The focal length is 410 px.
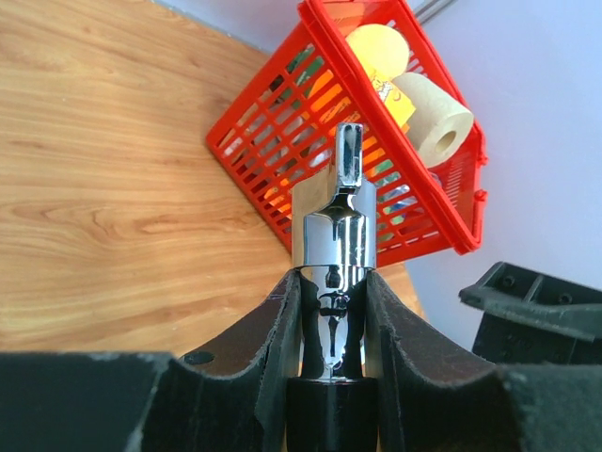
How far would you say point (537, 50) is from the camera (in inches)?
28.39

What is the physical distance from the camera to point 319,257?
4.91 inches

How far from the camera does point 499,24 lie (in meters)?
0.761

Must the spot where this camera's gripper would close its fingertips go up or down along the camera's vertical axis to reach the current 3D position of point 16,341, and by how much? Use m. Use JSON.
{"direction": "down", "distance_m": 0.065}

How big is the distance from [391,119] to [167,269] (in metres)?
0.271

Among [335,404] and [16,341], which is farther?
[16,341]

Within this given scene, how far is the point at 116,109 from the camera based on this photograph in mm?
466

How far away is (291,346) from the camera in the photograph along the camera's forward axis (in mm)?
103

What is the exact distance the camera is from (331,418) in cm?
10.5

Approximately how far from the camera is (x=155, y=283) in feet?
1.350

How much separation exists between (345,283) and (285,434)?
4.6 centimetres

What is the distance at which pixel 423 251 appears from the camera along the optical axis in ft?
1.537

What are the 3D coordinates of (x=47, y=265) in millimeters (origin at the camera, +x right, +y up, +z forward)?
(-207, -32, 349)

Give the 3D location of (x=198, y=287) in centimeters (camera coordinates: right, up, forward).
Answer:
(-10.8, -6.6, 44.6)

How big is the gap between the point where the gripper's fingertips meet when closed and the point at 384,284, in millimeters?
26

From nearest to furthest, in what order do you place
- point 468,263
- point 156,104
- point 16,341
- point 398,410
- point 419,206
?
point 398,410 < point 16,341 < point 419,206 < point 156,104 < point 468,263

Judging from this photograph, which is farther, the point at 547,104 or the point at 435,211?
the point at 547,104

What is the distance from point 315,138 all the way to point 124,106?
219mm

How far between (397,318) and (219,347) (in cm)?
4.3

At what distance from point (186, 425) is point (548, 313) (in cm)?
18.1

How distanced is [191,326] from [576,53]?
0.775 metres

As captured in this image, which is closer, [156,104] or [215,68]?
[156,104]

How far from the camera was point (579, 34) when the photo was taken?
2.223 feet

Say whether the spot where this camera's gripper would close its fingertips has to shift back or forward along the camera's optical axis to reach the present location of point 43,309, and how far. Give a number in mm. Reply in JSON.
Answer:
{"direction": "forward", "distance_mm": 185}

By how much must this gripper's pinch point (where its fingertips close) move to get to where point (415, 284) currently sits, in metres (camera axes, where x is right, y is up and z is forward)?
(0.239, -0.110, 0.724)

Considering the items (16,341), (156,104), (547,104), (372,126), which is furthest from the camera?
(547,104)

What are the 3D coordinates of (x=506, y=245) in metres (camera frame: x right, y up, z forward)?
(0.403, -0.038, 0.762)
